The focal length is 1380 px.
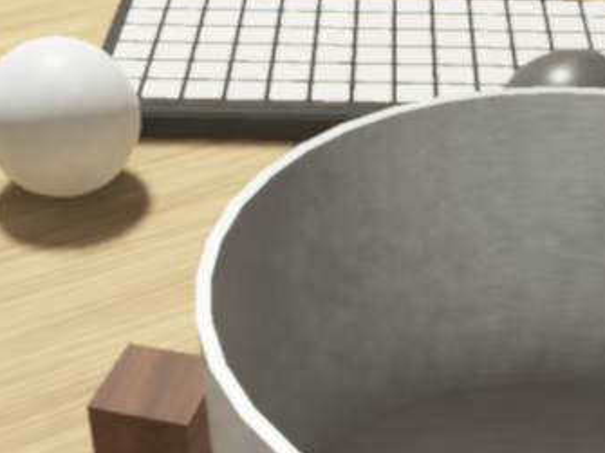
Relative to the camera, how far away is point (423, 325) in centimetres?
45.1

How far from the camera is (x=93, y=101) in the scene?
552mm

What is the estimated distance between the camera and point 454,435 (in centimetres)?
45.1

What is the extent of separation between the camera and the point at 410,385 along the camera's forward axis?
18.20 inches

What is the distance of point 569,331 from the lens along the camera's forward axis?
0.460 m

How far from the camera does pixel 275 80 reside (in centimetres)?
63.9

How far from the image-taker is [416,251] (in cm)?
43.5

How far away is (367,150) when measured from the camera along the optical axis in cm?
40.6
